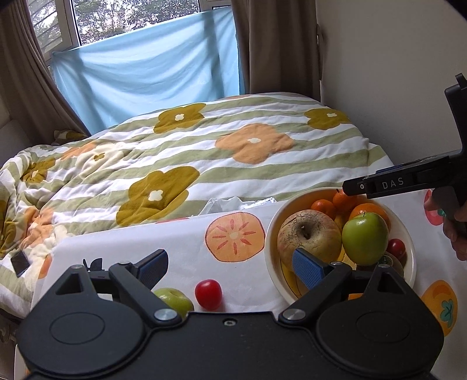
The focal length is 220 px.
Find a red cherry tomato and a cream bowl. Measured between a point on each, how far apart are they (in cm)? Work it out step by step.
Red cherry tomato: at (208, 294), depth ≈ 22.4 cm
Cream bowl: at (270, 234), depth ≈ 25.5 cm
Difference in the image plane ≈ 9.6 cm
Depth difference = 25.5 − 22.4 = 3.1 cm
Straight-line distance = √(difference in the image plane² + depth difference²) = √(9.6² + 3.1²) = 10.1 cm
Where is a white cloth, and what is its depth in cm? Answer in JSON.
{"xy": [175, 240], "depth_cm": 31.0}
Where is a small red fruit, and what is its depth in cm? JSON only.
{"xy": [396, 248], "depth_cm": 20.9}
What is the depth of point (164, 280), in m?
0.265
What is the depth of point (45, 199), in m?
0.748
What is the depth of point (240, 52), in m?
1.156
